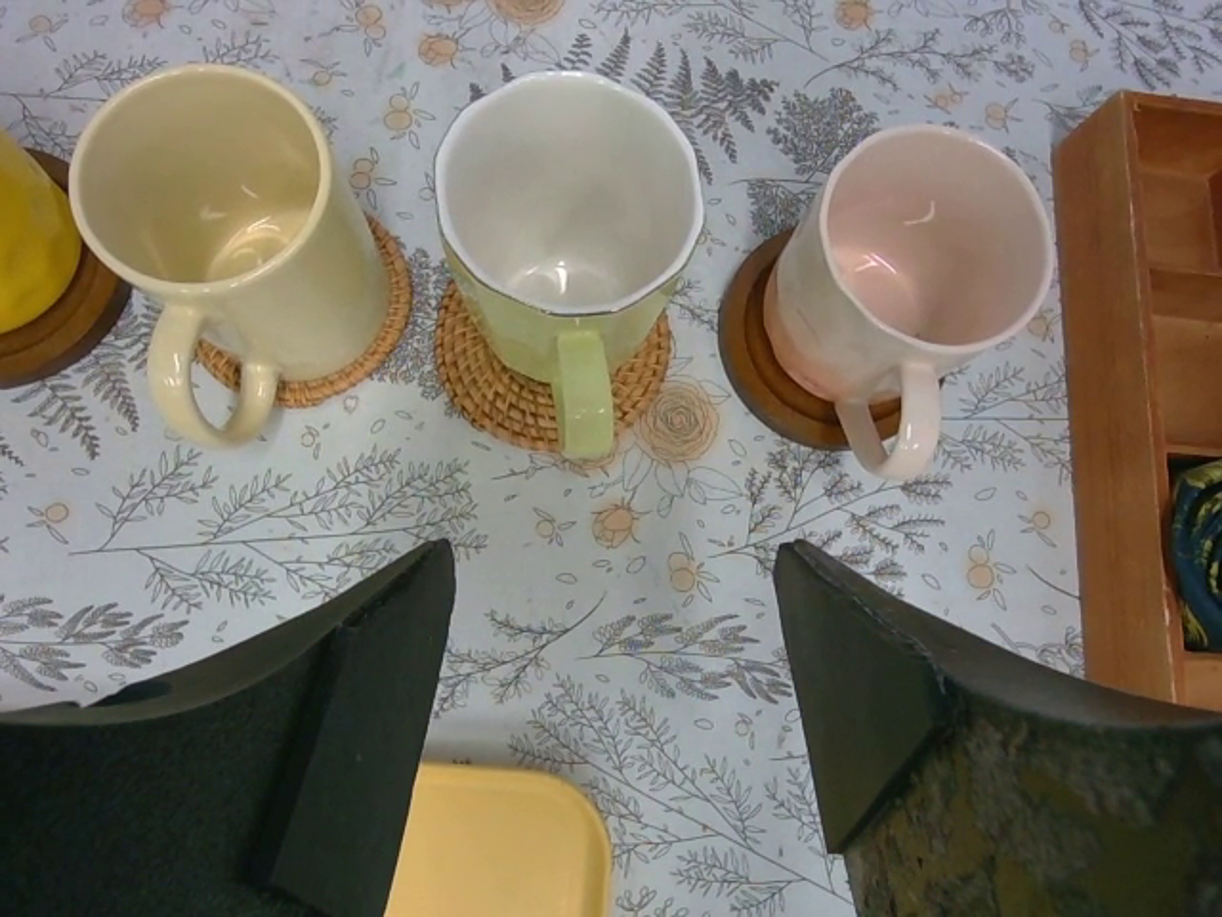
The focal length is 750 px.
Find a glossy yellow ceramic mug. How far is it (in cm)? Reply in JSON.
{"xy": [210, 195], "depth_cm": 29.1}
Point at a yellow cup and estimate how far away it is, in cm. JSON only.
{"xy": [41, 239], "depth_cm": 29.2}
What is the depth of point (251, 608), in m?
0.308
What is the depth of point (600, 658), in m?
0.318
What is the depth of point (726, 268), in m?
0.359
